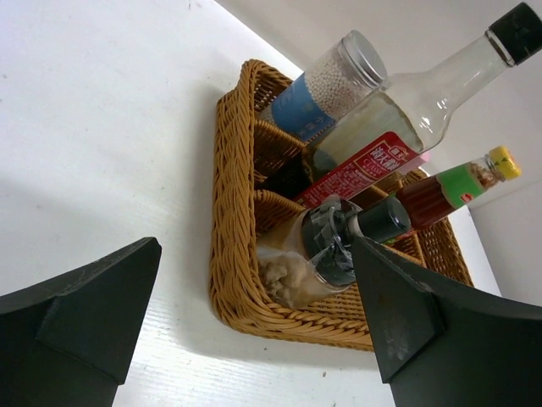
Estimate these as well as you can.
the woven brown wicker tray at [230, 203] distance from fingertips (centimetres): 13.1
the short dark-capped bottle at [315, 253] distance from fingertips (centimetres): 7.7
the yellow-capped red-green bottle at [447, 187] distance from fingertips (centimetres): 26.4
